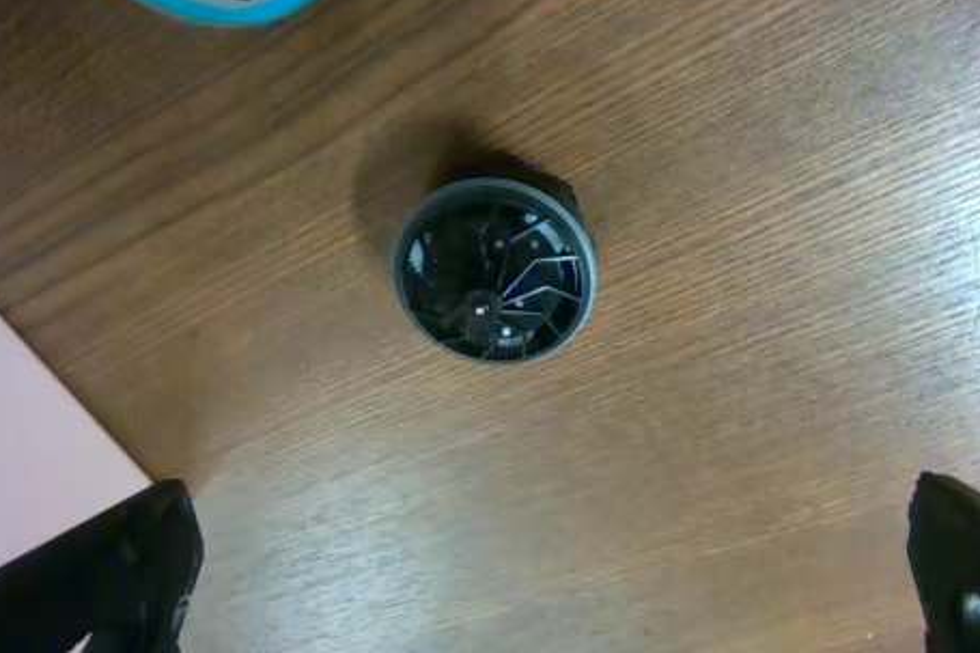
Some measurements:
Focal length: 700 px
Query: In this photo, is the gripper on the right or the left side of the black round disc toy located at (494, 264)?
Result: Right.
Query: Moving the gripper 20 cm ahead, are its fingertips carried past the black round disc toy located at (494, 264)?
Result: Yes.
